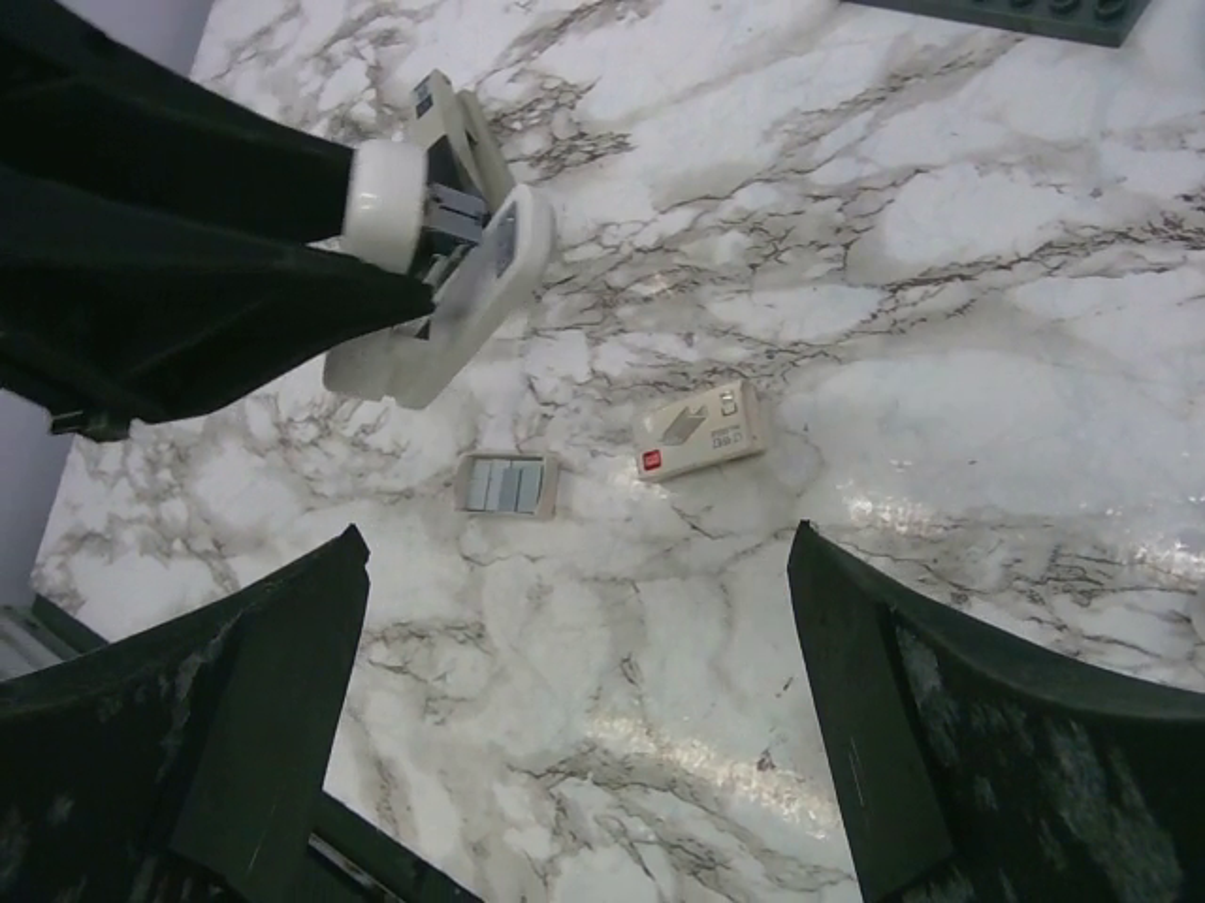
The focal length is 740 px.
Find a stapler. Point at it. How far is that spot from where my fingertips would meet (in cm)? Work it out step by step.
Where the fingertips would meet: pixel (577, 553), depth ≈ 14.9 cm
Stapler: pixel (441, 215), depth ≈ 18.6 cm
Forward = object depth - fingertip depth = 18.6 - 14.9 = 3.7 cm
Right of the fingertips ≈ -3.6 cm
Down from the fingertips ≈ -8.0 cm
Total distance = sqrt(forward^2 + right^2 + down^2) = sqrt(3.7^2 + (-3.6)^2 + (-8.0)^2) = 9.5 cm
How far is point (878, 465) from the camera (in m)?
0.285
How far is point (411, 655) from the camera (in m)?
0.393
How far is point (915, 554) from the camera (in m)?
0.270
